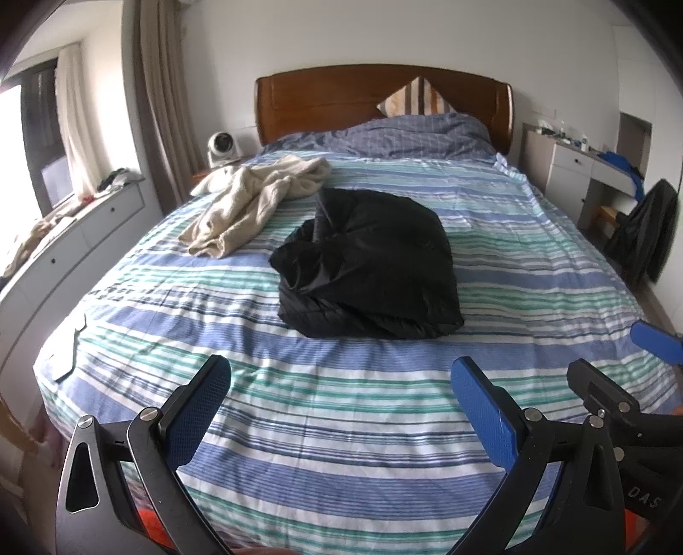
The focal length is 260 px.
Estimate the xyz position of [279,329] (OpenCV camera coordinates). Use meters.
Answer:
(-0.092, 0.072, 0.393)

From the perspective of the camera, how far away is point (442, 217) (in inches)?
26.71

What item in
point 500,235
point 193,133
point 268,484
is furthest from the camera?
point 193,133

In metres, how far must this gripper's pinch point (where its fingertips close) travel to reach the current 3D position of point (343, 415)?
0.189

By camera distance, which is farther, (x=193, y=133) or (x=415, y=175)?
(x=193, y=133)

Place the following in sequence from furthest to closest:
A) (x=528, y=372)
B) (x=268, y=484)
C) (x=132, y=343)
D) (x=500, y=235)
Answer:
1. (x=500, y=235)
2. (x=132, y=343)
3. (x=528, y=372)
4. (x=268, y=484)

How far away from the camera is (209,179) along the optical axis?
0.969 m

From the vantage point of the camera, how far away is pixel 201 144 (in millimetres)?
1797

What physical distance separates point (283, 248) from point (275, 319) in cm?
12.7

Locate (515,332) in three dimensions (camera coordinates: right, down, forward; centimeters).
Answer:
(28.1, 8.0, 34.8)

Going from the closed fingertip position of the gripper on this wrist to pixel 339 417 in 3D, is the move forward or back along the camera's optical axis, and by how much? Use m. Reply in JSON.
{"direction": "forward", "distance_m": 0.145}

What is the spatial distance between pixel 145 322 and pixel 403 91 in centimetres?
168.5

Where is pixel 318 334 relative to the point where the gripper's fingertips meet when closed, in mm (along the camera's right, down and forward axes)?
(-29, 35, 224)

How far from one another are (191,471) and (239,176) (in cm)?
79.4

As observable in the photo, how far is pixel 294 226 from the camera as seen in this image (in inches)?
25.81

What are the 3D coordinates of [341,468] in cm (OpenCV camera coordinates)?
(0.2, 19.5, 22.7)

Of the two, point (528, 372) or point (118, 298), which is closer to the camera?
point (528, 372)

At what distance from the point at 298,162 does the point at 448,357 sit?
0.880 metres

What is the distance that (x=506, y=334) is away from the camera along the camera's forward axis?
35.0 centimetres

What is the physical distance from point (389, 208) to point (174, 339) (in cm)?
43.1

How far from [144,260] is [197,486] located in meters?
0.609

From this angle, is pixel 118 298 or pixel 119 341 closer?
pixel 119 341

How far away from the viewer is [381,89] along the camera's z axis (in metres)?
1.314

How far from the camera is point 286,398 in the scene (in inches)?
11.71

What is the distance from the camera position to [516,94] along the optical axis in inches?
47.16

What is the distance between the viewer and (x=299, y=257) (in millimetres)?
315

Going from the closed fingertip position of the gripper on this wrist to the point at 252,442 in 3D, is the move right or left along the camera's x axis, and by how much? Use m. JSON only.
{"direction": "left", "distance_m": 0.099}
